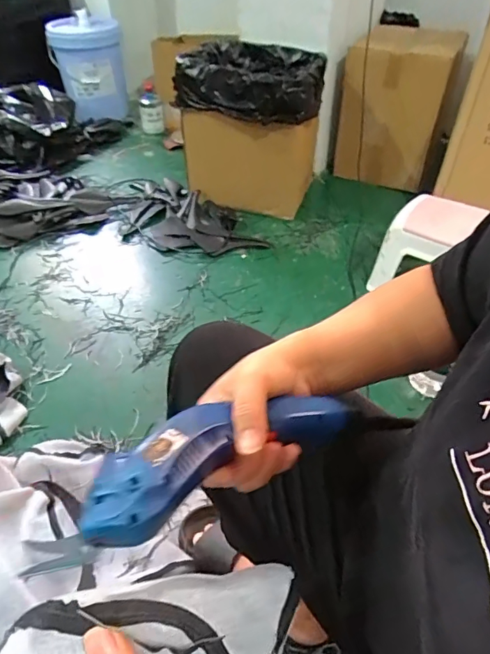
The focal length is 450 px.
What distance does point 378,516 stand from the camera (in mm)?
346

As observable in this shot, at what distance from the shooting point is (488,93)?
1.245 metres

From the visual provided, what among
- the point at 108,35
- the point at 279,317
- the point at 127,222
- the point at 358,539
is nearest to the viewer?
the point at 358,539

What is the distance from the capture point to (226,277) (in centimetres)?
126.0

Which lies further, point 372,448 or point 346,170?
point 346,170

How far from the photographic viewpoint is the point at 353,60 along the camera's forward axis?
56.18 inches

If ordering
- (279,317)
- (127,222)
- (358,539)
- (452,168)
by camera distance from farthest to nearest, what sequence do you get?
1. (127,222)
2. (452,168)
3. (279,317)
4. (358,539)

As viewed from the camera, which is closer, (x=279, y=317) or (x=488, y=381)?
(x=488, y=381)

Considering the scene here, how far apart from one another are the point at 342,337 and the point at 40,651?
29.1 centimetres

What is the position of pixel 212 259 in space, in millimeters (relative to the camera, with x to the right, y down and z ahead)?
(-96, -199, 1330)

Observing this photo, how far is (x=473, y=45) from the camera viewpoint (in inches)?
59.02

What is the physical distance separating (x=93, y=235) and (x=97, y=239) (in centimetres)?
3.1

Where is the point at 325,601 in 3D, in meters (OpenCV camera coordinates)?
(0.073, 0.250, 0.416)

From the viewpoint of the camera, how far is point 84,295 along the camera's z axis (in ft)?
3.961

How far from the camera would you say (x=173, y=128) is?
2.017 meters

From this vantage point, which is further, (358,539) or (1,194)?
(1,194)

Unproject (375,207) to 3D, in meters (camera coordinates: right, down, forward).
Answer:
(0.425, -0.390, 1.482)

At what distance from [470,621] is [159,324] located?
97.0 centimetres

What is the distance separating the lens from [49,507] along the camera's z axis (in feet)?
2.274

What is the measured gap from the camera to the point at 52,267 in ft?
4.254

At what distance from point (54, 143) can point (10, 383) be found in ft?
3.851

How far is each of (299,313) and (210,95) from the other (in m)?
0.671

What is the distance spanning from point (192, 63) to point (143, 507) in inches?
53.89
